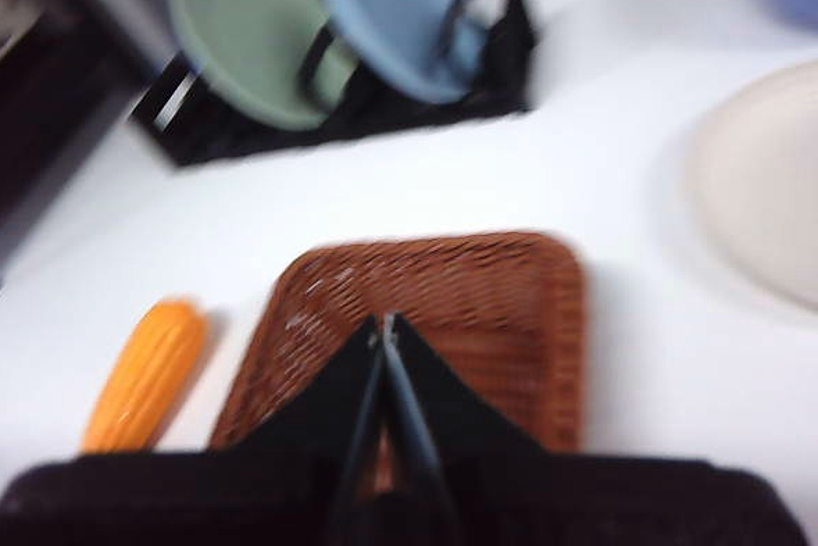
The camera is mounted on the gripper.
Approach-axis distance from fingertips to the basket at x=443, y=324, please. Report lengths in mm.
244 mm.
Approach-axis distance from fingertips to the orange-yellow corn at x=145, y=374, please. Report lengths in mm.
258 mm.
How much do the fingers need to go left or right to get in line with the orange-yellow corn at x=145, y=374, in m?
Left: 0.165 m.
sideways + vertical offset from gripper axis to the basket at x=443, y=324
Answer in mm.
Right: 38 mm, down: 141 mm.
